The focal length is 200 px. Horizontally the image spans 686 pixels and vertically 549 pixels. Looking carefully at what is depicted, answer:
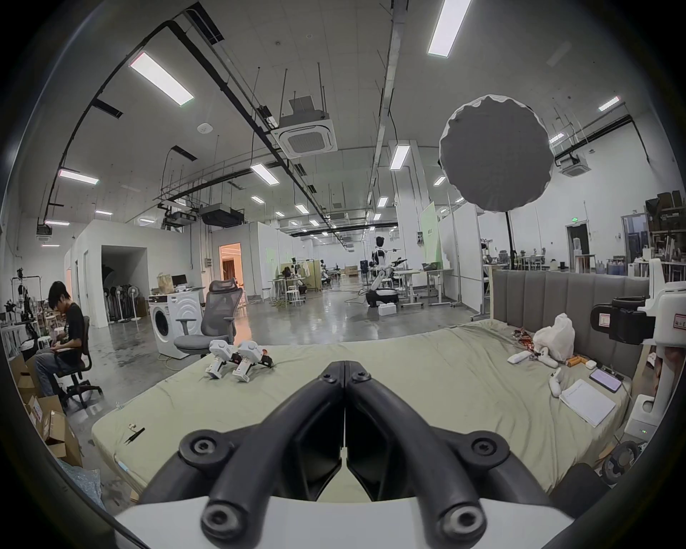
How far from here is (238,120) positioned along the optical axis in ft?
12.76

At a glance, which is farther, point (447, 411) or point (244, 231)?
point (244, 231)

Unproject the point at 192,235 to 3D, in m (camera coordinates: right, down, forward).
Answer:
(-5.817, -1.519, 6.287)

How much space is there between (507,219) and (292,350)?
6.464 ft

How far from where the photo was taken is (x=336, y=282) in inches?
309.14

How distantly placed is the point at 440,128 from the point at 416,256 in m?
4.18

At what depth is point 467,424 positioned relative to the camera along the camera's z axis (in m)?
0.40

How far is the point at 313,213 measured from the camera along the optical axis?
26.725ft

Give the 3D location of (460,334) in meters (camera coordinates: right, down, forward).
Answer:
(0.716, 0.365, 1.076)

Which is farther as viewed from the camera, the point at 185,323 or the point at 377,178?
the point at 377,178

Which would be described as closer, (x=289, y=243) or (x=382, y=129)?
(x=382, y=129)

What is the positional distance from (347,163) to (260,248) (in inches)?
177.69

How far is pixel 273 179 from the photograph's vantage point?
4.64m

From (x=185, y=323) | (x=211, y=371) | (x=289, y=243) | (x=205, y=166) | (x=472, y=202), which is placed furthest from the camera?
(x=289, y=243)

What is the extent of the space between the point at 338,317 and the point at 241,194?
6.48m

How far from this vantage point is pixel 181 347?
1341mm

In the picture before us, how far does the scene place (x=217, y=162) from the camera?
5.36m

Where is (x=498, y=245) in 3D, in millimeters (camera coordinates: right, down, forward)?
(7081, -1330, 7421)

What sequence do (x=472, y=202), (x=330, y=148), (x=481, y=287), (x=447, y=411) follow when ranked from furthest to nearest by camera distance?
(x=330, y=148), (x=481, y=287), (x=472, y=202), (x=447, y=411)

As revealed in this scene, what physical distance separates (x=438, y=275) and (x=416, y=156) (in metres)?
4.44

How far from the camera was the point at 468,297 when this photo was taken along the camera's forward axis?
3.08m

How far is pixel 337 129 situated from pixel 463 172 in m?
5.58

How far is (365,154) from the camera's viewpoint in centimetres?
638.8
